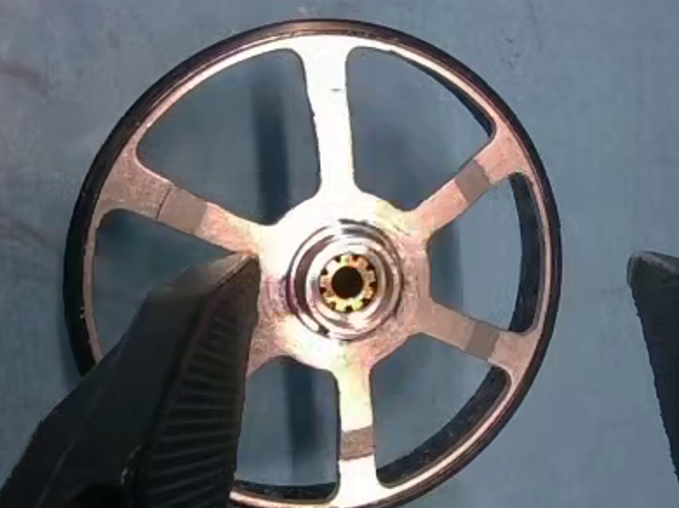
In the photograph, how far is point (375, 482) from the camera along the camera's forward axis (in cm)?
12.4

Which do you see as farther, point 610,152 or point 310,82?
point 610,152

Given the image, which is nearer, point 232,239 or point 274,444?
point 232,239

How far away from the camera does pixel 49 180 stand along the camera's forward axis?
0.122m

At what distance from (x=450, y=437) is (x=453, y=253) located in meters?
0.058

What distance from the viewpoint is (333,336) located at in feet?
0.384

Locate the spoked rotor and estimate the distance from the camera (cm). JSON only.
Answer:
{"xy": [343, 284], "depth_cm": 11.7}

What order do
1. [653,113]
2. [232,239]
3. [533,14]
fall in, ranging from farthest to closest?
[653,113]
[533,14]
[232,239]

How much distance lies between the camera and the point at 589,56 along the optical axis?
0.207m

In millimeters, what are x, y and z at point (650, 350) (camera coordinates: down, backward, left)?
(14, -99, -45)

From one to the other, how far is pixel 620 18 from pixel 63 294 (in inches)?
7.39

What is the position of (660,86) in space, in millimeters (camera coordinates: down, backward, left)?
(-57, -226, -110)

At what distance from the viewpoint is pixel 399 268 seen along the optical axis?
11.4 cm

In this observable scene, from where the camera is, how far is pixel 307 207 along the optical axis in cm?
11.2

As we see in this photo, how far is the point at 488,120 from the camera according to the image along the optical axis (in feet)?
0.381

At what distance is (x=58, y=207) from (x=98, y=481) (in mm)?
72

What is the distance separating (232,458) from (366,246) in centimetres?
3.9

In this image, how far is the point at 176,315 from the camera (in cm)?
8.1
